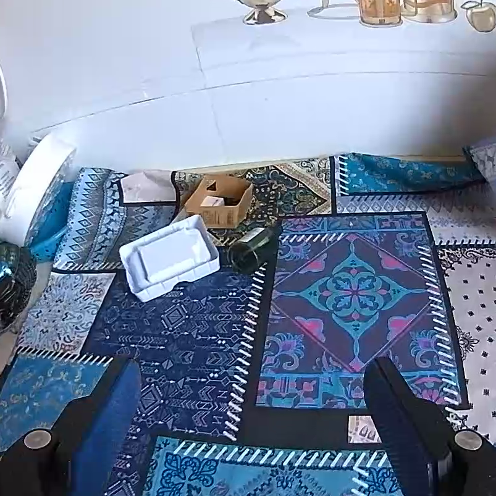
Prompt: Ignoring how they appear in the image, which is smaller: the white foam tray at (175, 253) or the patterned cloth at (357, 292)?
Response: white foam tray

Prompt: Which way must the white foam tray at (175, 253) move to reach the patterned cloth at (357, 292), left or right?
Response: right

